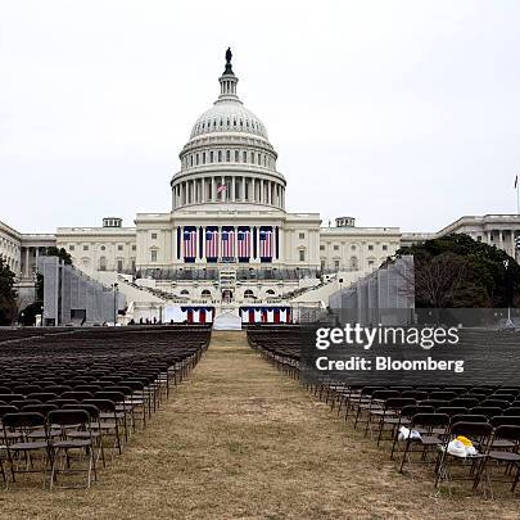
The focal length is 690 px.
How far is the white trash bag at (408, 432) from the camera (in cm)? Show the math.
Edge pixels: (397, 435), (421, 434)
Actual size: about 34.6 cm
Apparent size = sqrt((421 - 397)^2 + (435 - 434)^2) = 24 px
Depth = focal length * actual size / apparent size = 690 * 34.6 / 24 = 994.8 cm
